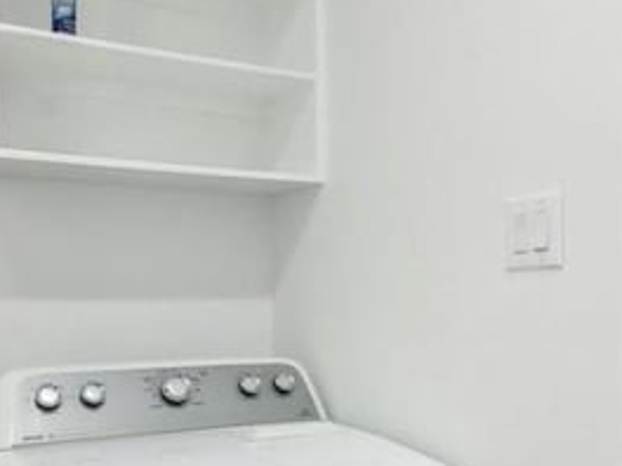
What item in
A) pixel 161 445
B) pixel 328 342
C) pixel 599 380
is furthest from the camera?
pixel 328 342

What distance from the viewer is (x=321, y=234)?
6.24 feet

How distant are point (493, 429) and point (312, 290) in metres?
0.69

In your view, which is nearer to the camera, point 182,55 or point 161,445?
point 161,445

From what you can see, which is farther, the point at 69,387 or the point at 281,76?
the point at 281,76

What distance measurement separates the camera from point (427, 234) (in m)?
1.54

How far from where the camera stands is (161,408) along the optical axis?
1646 mm

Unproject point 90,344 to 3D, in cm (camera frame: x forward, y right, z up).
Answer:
(186, -50, -26)

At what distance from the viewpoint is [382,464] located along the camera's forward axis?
4.50 ft

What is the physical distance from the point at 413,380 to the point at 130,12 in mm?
1088

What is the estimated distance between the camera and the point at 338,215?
72.4 inches

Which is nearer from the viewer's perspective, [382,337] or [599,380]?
[599,380]

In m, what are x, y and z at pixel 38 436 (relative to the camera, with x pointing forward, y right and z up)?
(1.50, -0.50, -0.38)

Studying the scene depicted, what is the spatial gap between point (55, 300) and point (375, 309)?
721mm

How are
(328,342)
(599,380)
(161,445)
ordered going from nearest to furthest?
(599,380), (161,445), (328,342)

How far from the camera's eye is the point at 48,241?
184 centimetres

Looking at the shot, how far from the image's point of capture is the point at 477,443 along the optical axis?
137cm

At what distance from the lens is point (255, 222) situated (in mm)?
2123

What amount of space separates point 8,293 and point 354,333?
0.75 metres

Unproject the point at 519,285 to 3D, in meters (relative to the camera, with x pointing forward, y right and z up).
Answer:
(1.31, 0.34, -0.09)

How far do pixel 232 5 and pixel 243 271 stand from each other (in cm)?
66

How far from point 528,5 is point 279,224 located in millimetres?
963

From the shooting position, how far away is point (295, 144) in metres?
1.99
